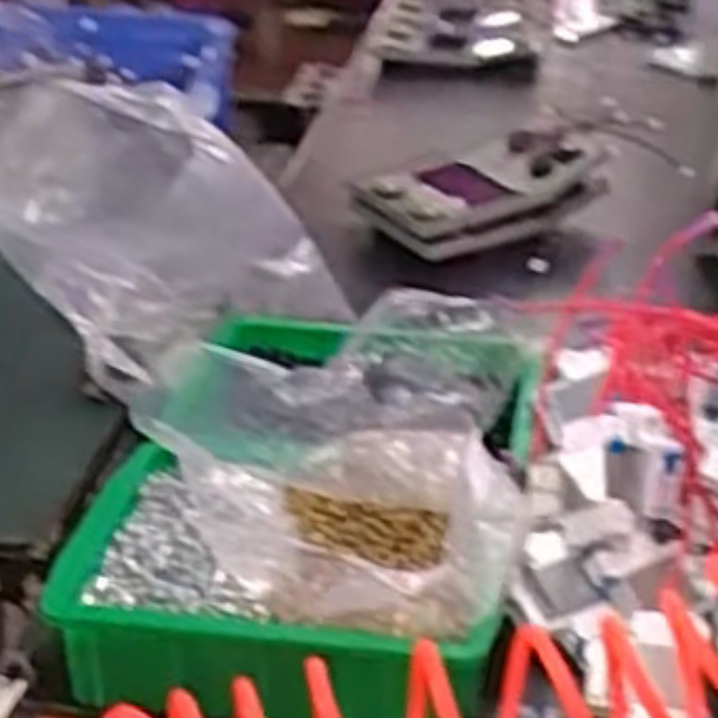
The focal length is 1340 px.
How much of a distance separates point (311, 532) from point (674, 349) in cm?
26.8

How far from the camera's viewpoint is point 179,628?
731 millimetres

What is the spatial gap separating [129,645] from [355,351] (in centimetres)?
33.3

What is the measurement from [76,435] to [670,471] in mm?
482

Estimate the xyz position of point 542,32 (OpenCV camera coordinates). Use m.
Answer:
(0.267, -0.470, 1.934)

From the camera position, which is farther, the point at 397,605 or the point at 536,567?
the point at 536,567

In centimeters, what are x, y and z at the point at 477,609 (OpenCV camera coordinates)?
(6.4, 13.4, 70.8)

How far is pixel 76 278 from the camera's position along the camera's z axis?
101.7cm

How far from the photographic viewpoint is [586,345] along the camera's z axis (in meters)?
0.949

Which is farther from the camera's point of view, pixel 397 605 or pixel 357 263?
pixel 357 263

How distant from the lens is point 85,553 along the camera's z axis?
0.801 meters

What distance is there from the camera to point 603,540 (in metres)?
0.809

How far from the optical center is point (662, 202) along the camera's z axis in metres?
1.370

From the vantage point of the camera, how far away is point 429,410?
2.992 ft

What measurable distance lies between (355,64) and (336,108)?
0.123 meters

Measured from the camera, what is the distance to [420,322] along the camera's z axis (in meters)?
1.004

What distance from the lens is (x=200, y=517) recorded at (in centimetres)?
82.6

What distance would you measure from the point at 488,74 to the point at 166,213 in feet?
2.665

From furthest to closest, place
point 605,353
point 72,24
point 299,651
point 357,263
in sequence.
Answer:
point 72,24, point 357,263, point 605,353, point 299,651

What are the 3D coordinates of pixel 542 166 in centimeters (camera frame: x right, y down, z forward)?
(18.7, -19.4, 135.2)

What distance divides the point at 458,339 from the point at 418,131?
0.707 meters

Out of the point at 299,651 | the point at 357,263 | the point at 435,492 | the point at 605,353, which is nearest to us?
the point at 299,651

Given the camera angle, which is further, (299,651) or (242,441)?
(242,441)
